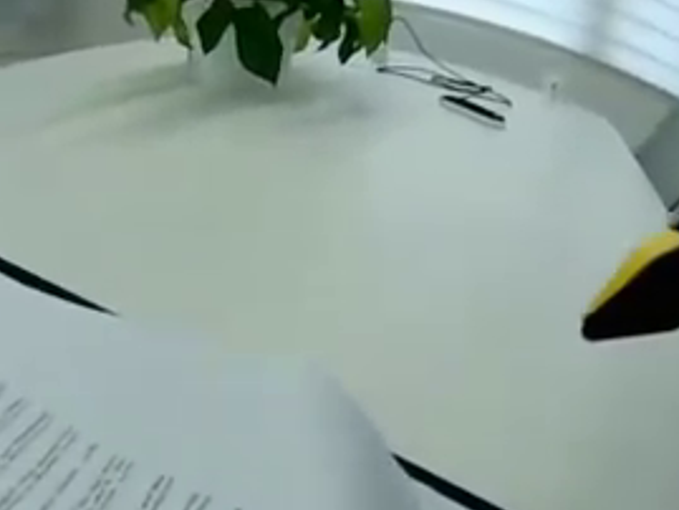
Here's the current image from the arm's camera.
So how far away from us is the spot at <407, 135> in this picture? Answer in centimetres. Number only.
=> 59.1
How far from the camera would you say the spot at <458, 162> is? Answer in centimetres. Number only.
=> 53.3
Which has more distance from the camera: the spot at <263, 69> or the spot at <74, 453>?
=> spot at <263, 69>
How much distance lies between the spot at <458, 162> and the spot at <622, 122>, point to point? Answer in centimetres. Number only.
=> 180.1
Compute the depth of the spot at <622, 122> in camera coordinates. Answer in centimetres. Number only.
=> 191.8
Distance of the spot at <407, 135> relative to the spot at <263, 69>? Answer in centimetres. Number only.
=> 18.1
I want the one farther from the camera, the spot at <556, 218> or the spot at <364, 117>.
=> spot at <364, 117>
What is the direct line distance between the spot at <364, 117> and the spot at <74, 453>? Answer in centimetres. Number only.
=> 55.5
